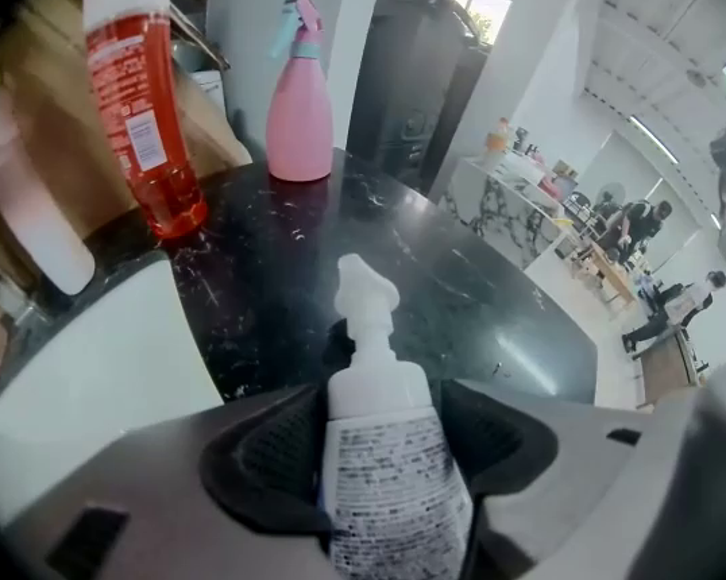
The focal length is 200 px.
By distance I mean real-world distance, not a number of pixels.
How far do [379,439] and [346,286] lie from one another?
7.0 centimetres

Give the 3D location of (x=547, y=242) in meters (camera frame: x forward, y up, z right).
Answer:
(0.538, 0.168, 0.640)

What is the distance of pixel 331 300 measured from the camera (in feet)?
0.468

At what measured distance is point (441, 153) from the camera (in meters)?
1.050

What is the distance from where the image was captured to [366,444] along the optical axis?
65 millimetres

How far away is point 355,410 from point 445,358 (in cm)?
8.3

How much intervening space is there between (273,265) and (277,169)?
14.3 centimetres

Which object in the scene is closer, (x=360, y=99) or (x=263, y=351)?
(x=263, y=351)

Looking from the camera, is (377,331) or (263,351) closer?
(377,331)

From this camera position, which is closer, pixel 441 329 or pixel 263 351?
pixel 263 351

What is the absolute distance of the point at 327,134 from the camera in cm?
20.9

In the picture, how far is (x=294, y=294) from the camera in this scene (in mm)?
141

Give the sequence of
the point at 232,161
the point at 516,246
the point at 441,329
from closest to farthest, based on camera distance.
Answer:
the point at 441,329 < the point at 232,161 < the point at 516,246

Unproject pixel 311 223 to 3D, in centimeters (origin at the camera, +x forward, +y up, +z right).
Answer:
(18.7, 6.4, -5.0)

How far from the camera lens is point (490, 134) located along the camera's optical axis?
1.764 ft

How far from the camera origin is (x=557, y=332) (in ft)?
0.515

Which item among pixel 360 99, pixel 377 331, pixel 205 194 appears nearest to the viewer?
pixel 377 331

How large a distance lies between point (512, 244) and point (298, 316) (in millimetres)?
821

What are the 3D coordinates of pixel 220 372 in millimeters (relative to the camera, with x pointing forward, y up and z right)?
(103, -48, -84)

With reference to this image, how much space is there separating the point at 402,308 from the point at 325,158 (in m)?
0.210

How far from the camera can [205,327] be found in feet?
0.381

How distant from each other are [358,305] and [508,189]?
779 millimetres

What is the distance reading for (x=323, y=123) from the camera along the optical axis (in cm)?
19.4
